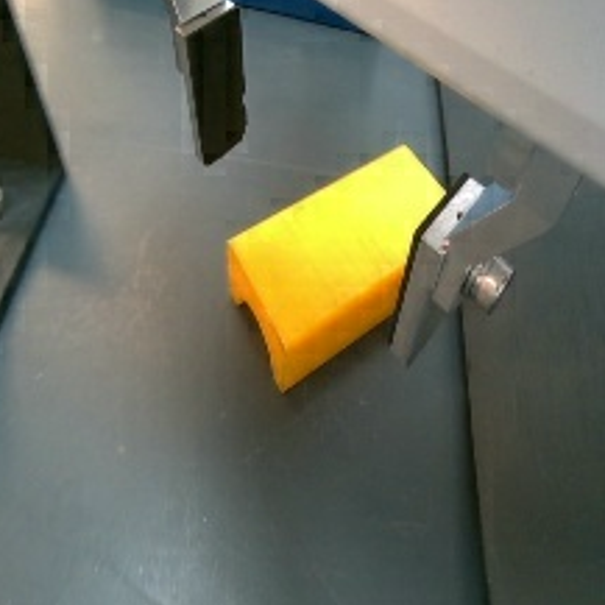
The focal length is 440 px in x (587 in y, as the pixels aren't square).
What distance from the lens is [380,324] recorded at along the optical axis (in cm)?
20.5

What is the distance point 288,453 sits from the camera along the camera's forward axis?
0.173 metres

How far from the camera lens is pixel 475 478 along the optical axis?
0.176 meters

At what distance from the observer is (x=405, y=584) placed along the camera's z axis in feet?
0.510

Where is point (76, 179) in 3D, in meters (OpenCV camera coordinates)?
(-0.122, -0.050, 0.229)

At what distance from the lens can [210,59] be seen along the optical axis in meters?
0.152

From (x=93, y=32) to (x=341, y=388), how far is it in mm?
254

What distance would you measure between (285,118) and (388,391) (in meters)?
0.146

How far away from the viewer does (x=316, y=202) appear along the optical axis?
0.647ft

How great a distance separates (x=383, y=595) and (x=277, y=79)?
0.766 ft

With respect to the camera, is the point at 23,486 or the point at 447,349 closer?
the point at 23,486

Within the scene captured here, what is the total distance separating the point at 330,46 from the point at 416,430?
21.7cm

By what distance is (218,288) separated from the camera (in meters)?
0.206

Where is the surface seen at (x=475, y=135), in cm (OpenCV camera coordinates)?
(9.4, -6.9, 24.1)

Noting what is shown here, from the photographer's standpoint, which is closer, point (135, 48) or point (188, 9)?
point (188, 9)

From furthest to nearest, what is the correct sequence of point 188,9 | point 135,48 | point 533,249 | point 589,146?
point 135,48 → point 533,249 → point 188,9 → point 589,146

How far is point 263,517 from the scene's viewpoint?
0.529ft

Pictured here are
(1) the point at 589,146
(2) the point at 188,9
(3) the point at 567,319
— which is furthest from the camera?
(3) the point at 567,319

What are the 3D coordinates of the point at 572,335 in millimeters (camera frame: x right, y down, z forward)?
(99, 9, 162)

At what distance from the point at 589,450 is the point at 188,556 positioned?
0.139 m

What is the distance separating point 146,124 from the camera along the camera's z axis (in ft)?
0.834

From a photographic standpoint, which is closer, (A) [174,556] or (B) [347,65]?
(A) [174,556]

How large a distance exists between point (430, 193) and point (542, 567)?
122mm
